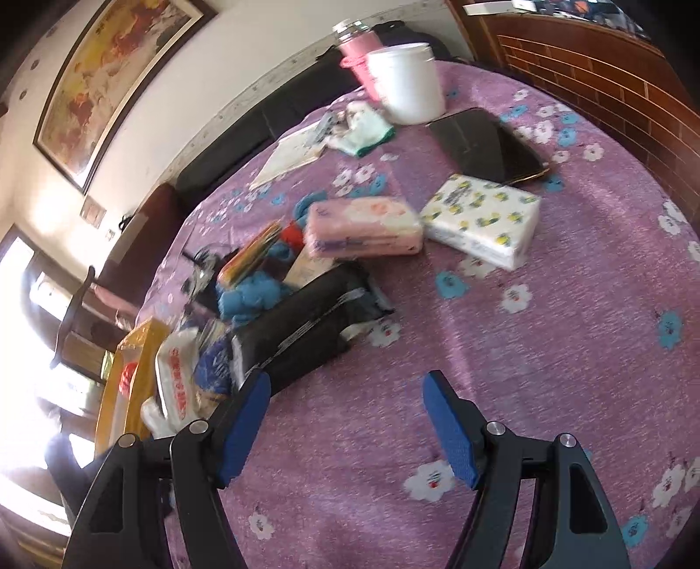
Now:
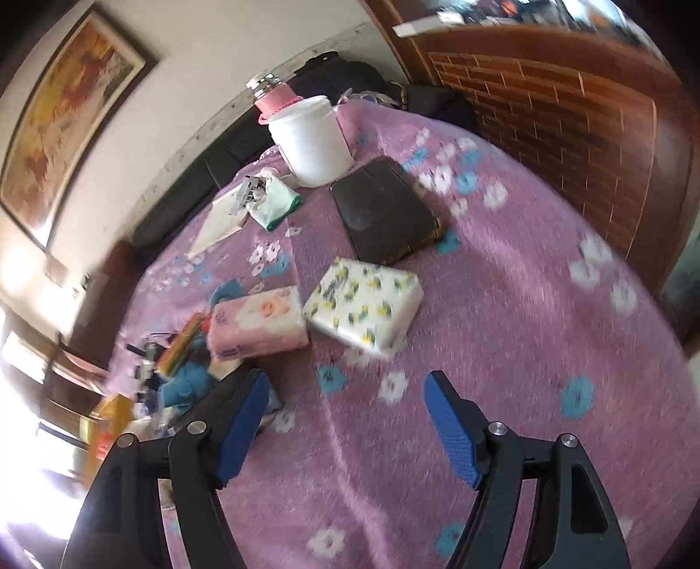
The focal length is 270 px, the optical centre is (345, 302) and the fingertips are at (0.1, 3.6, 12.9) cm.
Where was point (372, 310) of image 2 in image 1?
[504, 218]
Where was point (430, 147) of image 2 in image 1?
[529, 105]
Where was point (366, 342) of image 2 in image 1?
[499, 245]
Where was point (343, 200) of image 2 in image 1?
[445, 135]
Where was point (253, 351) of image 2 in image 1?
[361, 248]
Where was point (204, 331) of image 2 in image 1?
[284, 238]
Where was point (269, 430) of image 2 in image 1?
[363, 345]
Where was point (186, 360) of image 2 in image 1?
[256, 269]
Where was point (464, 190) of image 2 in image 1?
[565, 143]
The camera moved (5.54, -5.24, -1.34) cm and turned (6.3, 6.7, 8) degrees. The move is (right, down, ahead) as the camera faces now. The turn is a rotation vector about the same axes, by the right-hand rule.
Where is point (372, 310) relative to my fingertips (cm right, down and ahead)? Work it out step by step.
Same point in image 1: (504, 218)
Lens distortion: too large to triangulate
Estimated depth ≈ 16.7 cm
Right of the camera = (x − centre x) × depth / focal length = (372 − 345) × 16.7 / 270 = 1.7 cm
Down from the camera = (y − centre y) × depth / focal length = (310 − 302) × 16.7 / 270 = 0.5 cm
Offset = (right, down, depth) − fingertips = (1.7, 0.5, 16.7) − (0.1, 3.6, 12.9) = (1.6, -3.1, 3.8) cm
Between the fingers? no
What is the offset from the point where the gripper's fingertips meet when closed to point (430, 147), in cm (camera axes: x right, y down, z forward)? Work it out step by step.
Same point in image 1: (529, 105)
Lens distortion: too large to triangulate
Estimated depth ≈ 22.6 cm
Right of the camera ≈ 8.4 cm
Down from the camera ≈ -15.3 cm
Offset = (right, down, depth) − fingertips = (8.4, -15.3, 22.6) − (0.1, 3.6, 12.9) = (8.3, -18.9, 9.7) cm
Between the fingers? no
